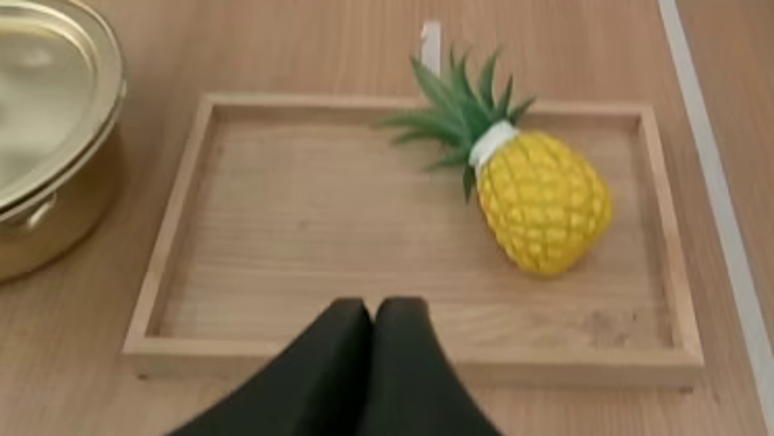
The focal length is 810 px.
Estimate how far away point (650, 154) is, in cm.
44.0
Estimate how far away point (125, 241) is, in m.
0.422
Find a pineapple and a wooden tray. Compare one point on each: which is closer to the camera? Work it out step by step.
Pineapple: pixel (542, 198), depth ≈ 37.0 cm
Wooden tray: pixel (299, 210), depth ≈ 42.7 cm
Compare the depths: 37.0 < 42.7
Answer: pineapple
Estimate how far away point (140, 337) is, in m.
0.360
